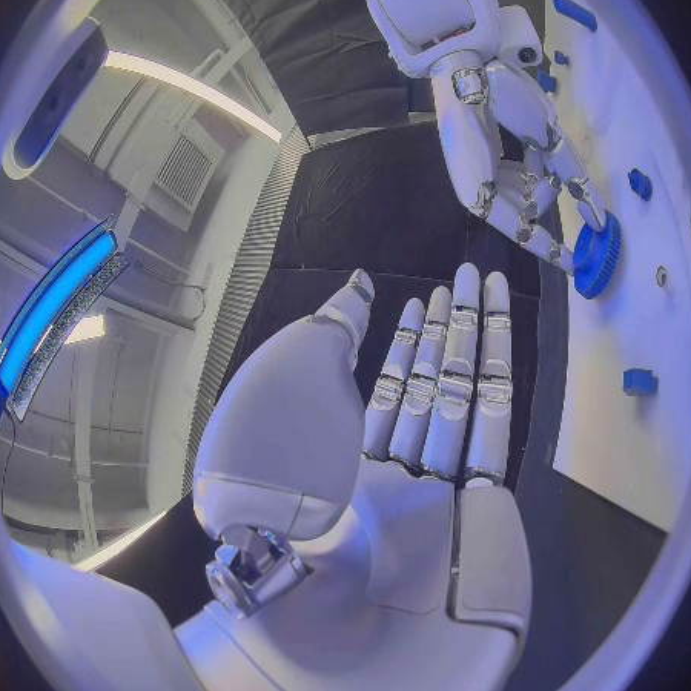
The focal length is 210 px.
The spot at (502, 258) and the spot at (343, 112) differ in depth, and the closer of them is the spot at (502, 258).
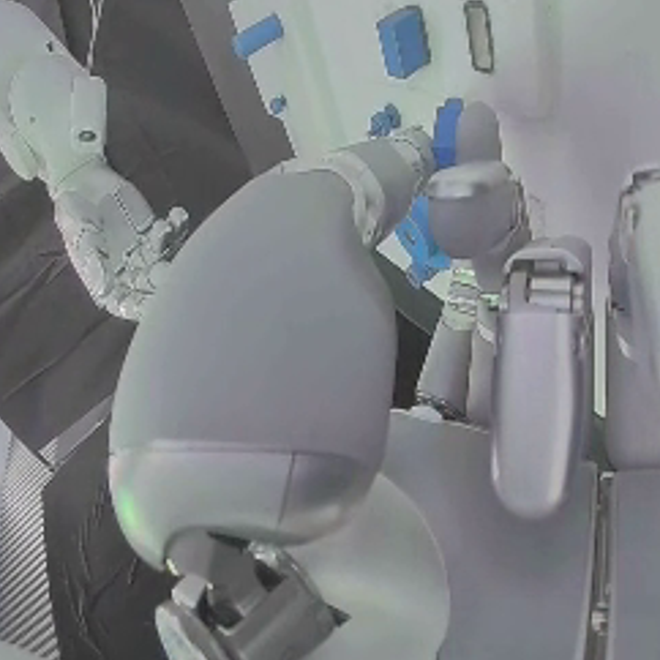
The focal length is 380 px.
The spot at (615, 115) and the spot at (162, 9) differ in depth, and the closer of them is the spot at (615, 115).
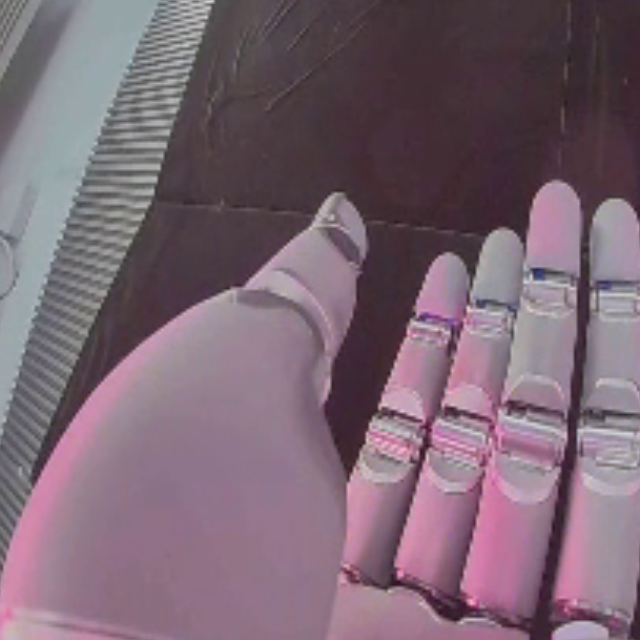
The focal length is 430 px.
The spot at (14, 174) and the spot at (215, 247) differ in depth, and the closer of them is the spot at (215, 247).
